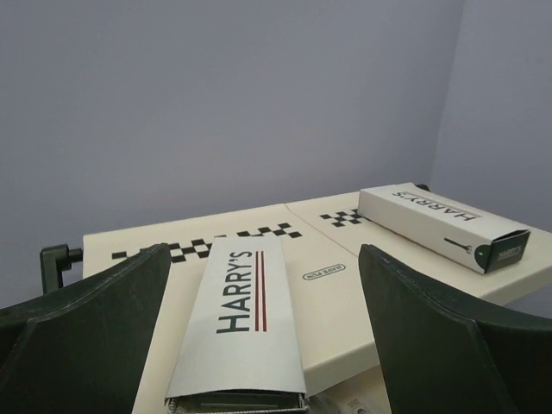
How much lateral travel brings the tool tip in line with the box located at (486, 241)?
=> 17.9 centimeters to the right
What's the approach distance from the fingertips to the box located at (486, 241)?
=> 7.7 centimeters
